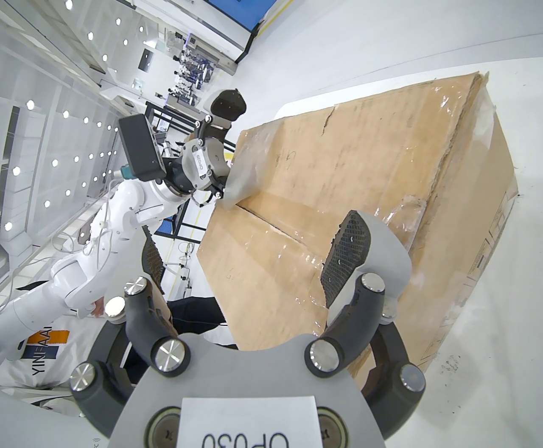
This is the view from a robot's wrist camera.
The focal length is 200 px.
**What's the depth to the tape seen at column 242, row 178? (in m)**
0.264 m

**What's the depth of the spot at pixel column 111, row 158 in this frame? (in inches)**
221.2 in

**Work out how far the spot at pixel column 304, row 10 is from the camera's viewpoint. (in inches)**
84.7 in

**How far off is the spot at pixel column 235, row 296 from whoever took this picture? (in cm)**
20.9 cm

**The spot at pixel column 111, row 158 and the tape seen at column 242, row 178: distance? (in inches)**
271.6 in

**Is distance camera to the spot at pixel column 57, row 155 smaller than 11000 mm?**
yes

